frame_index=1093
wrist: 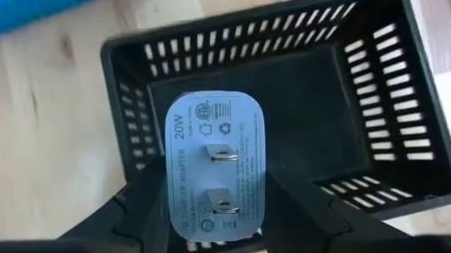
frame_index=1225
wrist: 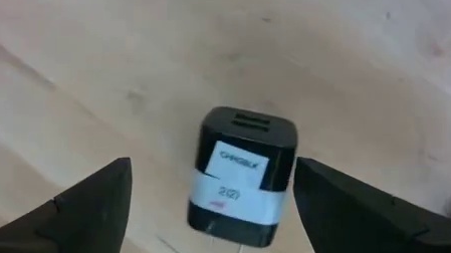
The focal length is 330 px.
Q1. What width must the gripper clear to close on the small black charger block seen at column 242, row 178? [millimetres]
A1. 30mm

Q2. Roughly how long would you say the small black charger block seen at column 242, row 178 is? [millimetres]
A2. 46mm

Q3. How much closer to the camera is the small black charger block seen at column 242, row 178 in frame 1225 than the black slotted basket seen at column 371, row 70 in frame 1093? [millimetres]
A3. 89mm

